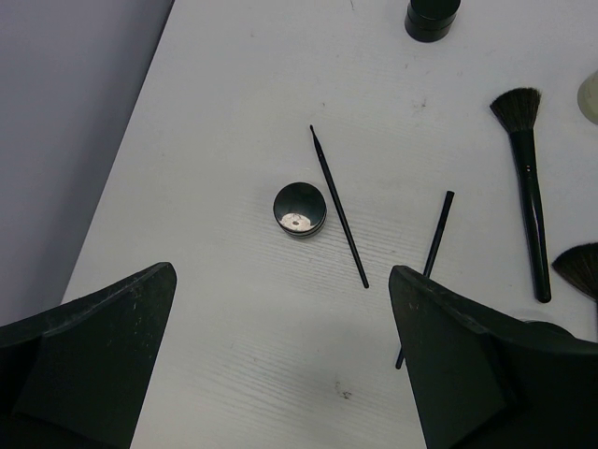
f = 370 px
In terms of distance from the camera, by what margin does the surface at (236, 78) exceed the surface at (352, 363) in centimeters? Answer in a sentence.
Taking the surface at (352, 363) as the reference, the surface at (236, 78) is farther away by 6.1 centimeters.
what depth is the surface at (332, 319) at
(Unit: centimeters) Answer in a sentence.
Along the camera's viewing axis, the surface at (332, 319) is 32.2 centimeters out.
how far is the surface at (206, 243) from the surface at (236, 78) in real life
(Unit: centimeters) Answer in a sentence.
As the crow flies, the surface at (236, 78) to the surface at (206, 243) is 17.3 centimeters.
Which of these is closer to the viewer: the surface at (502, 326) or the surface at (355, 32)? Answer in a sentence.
For the surface at (502, 326) versus the surface at (355, 32), closer to the camera is the surface at (502, 326).
